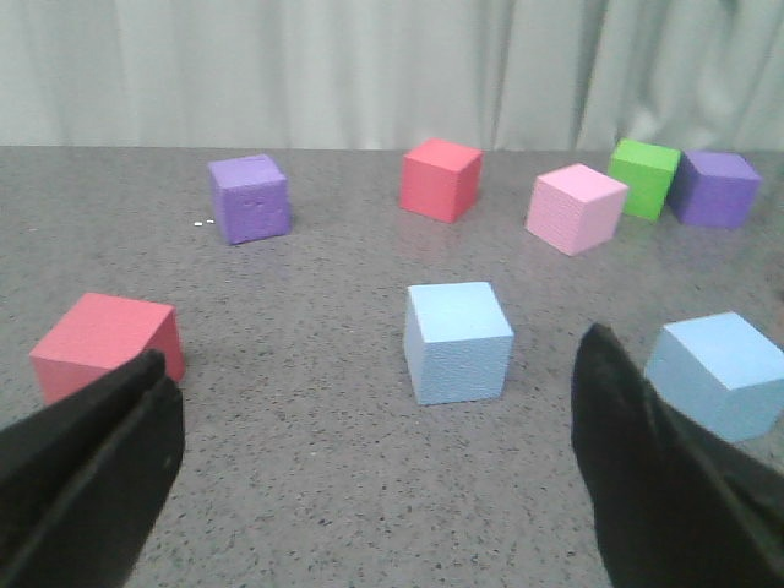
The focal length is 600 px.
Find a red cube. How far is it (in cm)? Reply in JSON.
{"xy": [439, 184], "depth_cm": 59.8}
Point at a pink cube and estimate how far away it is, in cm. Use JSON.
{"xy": [104, 331], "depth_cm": 36.8}
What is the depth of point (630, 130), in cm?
79.5
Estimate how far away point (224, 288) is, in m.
0.510
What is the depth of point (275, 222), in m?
0.571
